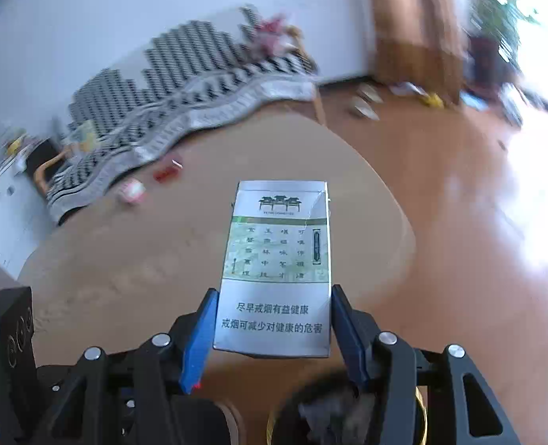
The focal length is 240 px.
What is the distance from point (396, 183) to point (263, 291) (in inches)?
37.97

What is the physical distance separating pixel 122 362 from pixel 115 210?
0.533m

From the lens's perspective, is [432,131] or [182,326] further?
[432,131]

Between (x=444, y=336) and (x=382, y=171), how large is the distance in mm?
727

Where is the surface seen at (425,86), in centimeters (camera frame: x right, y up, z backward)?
(118.5, 109.2, -141.7)

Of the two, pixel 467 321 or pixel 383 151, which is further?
pixel 383 151

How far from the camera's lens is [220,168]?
1.434 ft

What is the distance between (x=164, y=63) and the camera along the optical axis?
1192mm

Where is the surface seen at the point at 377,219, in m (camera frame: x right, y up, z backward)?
(0.117, 0.004, -0.257)

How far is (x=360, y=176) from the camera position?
31.5 cm

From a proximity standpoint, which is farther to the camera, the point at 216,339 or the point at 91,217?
the point at 91,217

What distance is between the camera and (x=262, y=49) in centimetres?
101.0

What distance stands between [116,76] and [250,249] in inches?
69.55

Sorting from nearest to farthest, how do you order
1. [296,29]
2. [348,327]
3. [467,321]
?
1. [348,327]
2. [467,321]
3. [296,29]

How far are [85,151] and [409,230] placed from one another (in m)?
1.819

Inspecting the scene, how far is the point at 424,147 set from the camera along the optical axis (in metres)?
1.022

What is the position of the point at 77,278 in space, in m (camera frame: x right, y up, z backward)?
(-0.393, -0.105, -0.356)

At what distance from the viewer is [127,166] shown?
39.51 inches

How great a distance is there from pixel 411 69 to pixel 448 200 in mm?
1398

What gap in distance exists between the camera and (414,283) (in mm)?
615

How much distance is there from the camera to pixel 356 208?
0.277 meters

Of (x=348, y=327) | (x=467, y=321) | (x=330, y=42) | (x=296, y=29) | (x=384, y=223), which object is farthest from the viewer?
(x=330, y=42)

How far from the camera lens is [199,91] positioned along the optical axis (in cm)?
98.9
